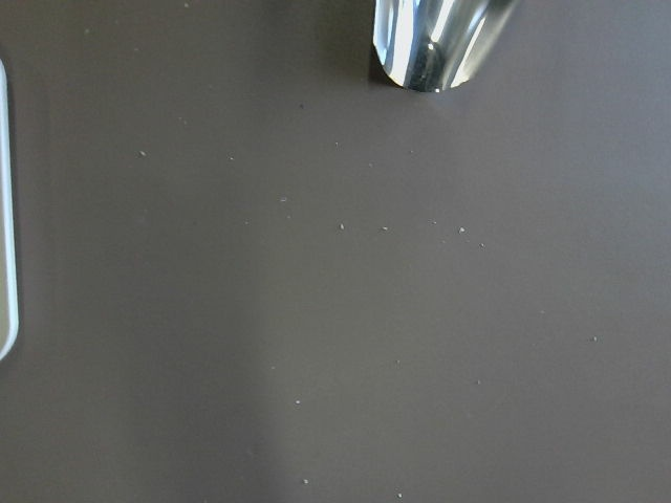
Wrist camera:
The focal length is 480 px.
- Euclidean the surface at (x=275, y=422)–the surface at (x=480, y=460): 14.6 centimetres
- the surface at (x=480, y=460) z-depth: 33.9 centimetres
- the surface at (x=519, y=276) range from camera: 33.2 centimetres
